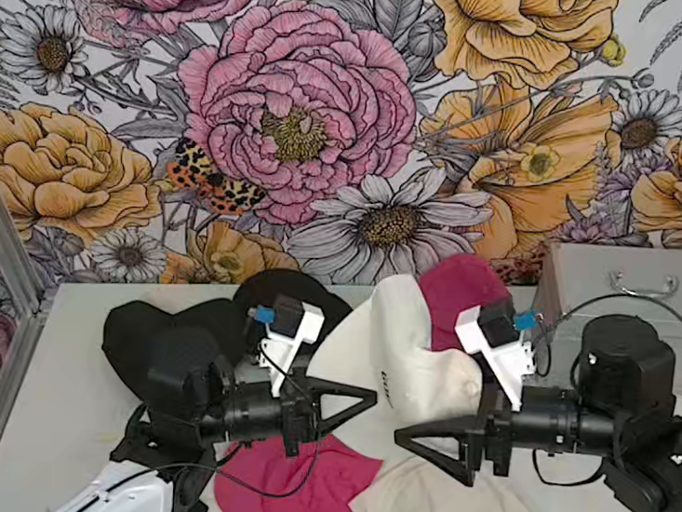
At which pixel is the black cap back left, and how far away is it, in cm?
(128, 332), 112.3 cm
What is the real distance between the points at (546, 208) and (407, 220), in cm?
22.5
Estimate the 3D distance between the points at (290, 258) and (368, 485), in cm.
46.0
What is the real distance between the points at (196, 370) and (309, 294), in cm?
63.3
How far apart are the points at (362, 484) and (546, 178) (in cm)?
56.3
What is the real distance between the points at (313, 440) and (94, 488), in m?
0.220
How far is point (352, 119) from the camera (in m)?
1.022
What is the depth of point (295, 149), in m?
1.063
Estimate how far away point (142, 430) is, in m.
0.676
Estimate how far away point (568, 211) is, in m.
1.153
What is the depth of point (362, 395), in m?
0.723
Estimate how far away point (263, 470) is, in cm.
99.1
